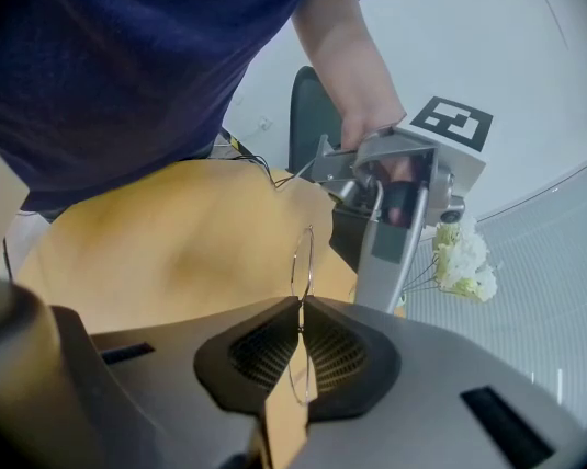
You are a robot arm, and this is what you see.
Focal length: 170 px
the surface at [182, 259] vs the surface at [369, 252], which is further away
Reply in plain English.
Given the surface at [182, 259] and the surface at [369, 252], the farther one from the lens is the surface at [182, 259].
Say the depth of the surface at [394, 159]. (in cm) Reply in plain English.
From the viewpoint of this photo, the surface at [394, 159] is 10.3 cm away.
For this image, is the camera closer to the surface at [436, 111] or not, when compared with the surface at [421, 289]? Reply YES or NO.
YES
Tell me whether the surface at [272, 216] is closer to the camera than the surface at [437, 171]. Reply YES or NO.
NO
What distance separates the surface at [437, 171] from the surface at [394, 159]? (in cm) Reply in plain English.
The vector from the surface at [437, 171] to the surface at [394, 159] has a length of 3.2 cm.
